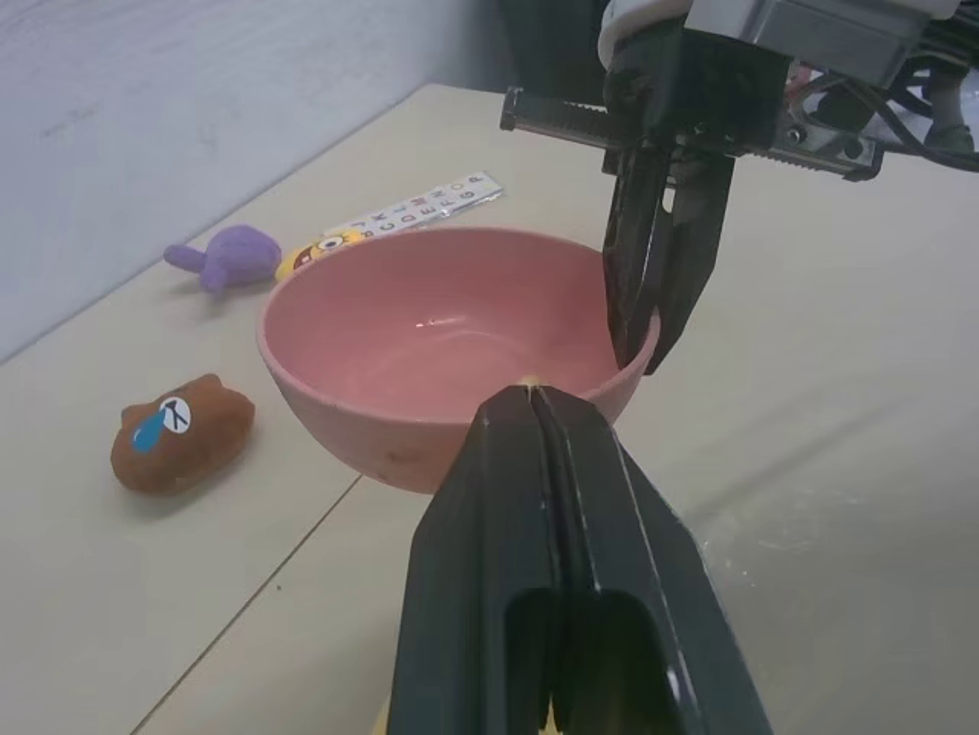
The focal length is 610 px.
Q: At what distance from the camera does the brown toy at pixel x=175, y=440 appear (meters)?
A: 0.385 meters
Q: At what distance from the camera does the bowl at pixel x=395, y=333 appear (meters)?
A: 0.225 meters
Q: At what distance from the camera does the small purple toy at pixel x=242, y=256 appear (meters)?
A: 0.564 meters
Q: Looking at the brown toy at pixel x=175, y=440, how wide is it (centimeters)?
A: 6.2 centimeters
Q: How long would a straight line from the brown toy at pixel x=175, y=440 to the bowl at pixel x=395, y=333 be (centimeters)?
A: 23.9 centimeters
